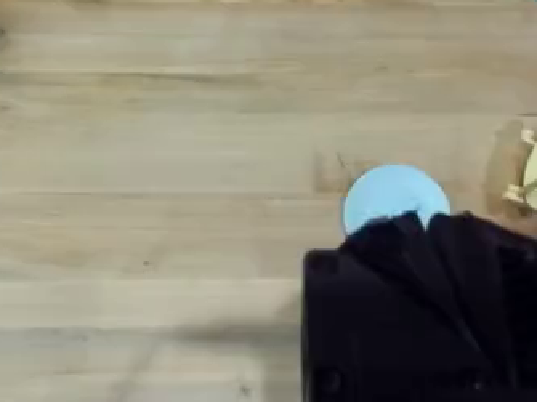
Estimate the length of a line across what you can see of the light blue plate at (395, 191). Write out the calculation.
Physical size ~ 10.8 cm
Opposite edges: (344, 202), (443, 192)
Size in the image = sqrt((443 - 344)**2 + (202 - 192)**2) = 100 px
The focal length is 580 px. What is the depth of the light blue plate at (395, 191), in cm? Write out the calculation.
Depth = focal length * physical size / size in the image = 580 * 10.8 / 100 = 62.6 cm
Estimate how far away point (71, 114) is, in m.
0.64
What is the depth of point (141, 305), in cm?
59.2
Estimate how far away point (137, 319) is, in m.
0.59
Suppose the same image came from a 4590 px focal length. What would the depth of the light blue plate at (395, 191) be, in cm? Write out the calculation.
Depth = focal length * physical size / size in the image = 4590 * 10.8 / 100 = 495.7 cm
